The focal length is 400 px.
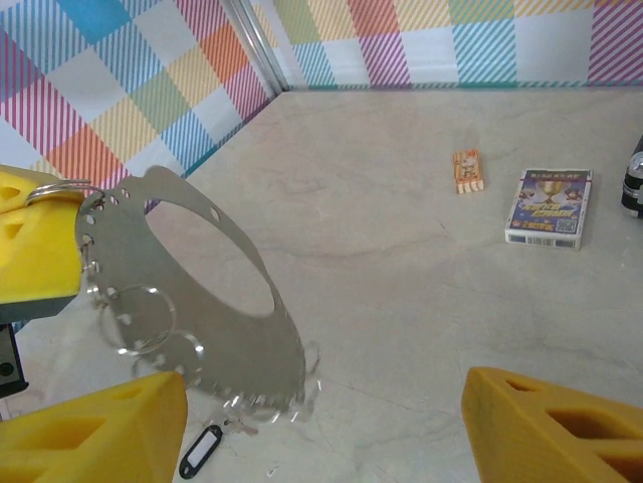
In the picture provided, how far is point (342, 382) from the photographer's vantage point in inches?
13.47

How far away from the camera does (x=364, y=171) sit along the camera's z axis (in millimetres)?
540

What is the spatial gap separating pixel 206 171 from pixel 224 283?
1.031 ft

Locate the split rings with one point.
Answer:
(141, 314)

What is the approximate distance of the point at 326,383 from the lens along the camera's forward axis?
0.348 meters

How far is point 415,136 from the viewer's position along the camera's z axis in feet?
1.802

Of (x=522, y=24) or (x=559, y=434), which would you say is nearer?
(x=559, y=434)

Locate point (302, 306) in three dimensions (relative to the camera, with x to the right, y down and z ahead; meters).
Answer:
(-0.015, 0.067, 0.419)

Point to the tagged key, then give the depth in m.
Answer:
(202, 449), 0.349 m

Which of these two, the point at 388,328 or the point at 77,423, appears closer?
the point at 77,423

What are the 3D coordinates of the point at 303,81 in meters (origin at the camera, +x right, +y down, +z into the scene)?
(-0.028, -0.349, 0.851)

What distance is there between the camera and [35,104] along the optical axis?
603 millimetres

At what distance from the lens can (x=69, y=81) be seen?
62.7 centimetres

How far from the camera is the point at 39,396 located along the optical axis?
48.7 cm

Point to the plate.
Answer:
(273, 343)

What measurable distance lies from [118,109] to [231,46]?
0.895 feet

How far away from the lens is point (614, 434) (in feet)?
0.215

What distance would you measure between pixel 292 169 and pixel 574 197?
38.5cm

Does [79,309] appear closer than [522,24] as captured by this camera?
No

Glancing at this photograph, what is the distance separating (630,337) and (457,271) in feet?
0.448
